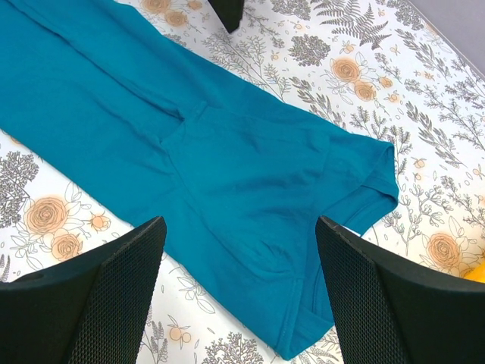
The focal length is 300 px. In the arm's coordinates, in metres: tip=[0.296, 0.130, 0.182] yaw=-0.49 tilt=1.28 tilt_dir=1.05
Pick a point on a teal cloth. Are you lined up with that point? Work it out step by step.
Teal cloth: at (159, 132)
Going straight down, the gripper lands at: (225, 266)
Offset right in the image ≈ -0.080 m
Offset up in the image ≈ 0.152 m
Image right, in the arm's axes = (cos(yaw), sin(yaw)) = (cos(-0.49), sin(-0.49)) = (0.882, -0.471)
Image up, in the arm's axes = (-sin(yaw), cos(yaw)) = (0.471, 0.882)
Move = offset right * image right + offset up * image up = -0.080 * (0.882, -0.471) + 0.152 * (0.471, 0.882) = (0.001, 0.172) m
Goal = tip + move = (0.296, 0.130) + (0.001, 0.172) = (0.297, 0.302) m
Length of the move = sqrt(0.001^2 + 0.172^2) = 0.172 m
Lined up (within 0.02 m)? 0.172 >= 0.02, so no
